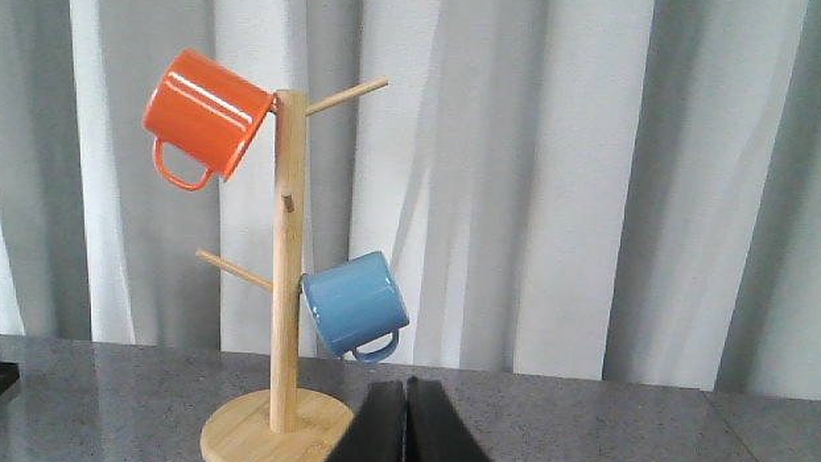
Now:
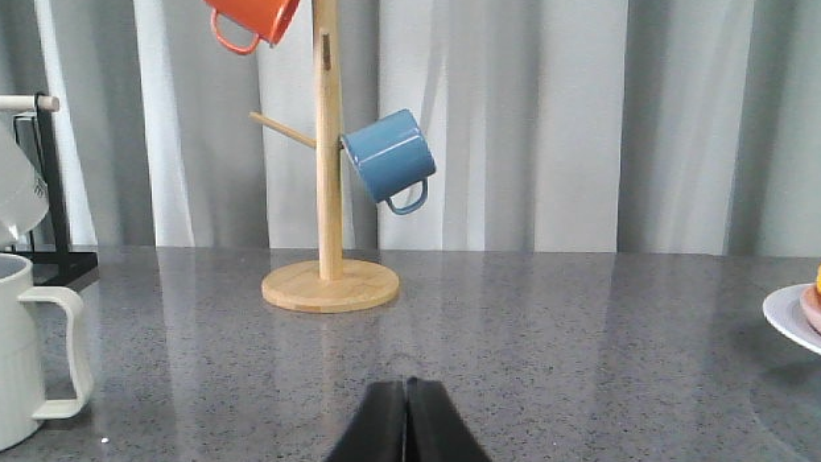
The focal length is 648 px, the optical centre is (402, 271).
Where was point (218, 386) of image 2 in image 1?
out of view
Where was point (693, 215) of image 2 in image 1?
[686, 351]
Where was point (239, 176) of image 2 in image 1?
[190, 264]
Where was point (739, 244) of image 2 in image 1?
[731, 378]
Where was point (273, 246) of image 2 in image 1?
[225, 348]
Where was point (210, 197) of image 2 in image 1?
[156, 290]
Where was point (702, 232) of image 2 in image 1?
[695, 366]
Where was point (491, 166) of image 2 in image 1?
[472, 283]
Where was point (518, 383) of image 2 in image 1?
out of view
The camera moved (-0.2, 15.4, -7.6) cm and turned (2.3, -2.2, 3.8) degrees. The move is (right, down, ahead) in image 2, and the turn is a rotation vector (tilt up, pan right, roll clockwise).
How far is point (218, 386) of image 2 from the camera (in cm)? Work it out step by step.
Same point in image 1: out of view, so can't triangulate
Estimated depth ≈ 43.9 cm
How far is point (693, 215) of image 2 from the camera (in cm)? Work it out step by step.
Same point in image 1: (686, 351)
Lens distortion: small
Corrected for the turn = (686, 351) rotated by (-2.3, 2.2, -3.8) degrees = (723, 359)
Shift in y = 359 - 215 = 144 px
Pixels from centre = 359 - 271 = 88 px
Depth = (focal length * move down - pixels from centre * move ahead) / shift = (648 * 15.4 - 88 * (-7.6)) / 144 = (9979.2 - (-668.8)) / 144 = 10648 / 144 = 73.9 cm
